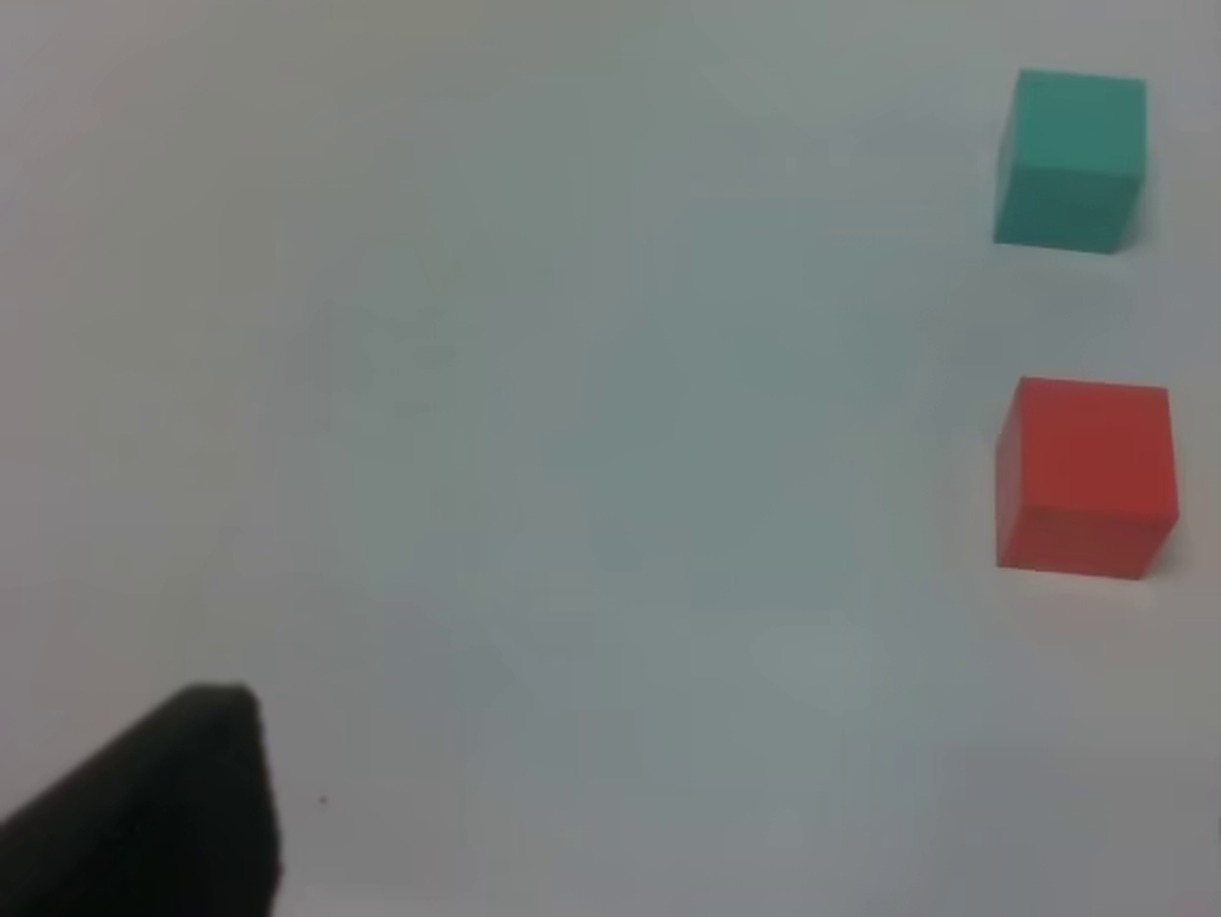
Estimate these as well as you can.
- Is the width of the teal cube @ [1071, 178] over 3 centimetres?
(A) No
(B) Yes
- B
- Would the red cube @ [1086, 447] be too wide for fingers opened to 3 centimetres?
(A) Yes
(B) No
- A
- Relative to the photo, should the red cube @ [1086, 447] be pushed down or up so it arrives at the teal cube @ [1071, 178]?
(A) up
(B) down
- A
